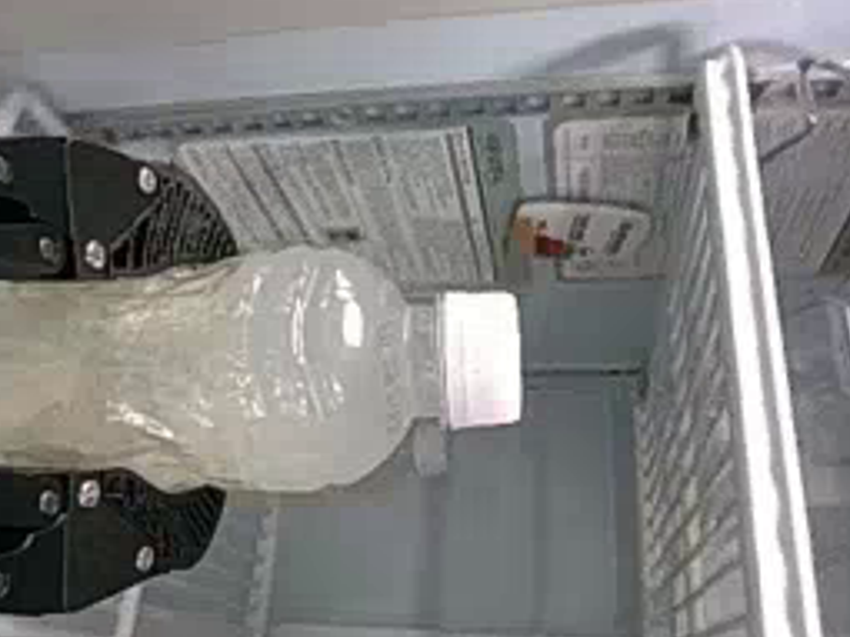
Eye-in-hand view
Q1. Horizontal position check: is the white cap seen at [481, 331] right or left of the bottle in the image?
Options: left | right
A1. right

Q2. if the fingers only open to 40 millimetres, is the white cap seen at [481, 331] narrow enough for them?
Options: Yes | No
A2. Yes

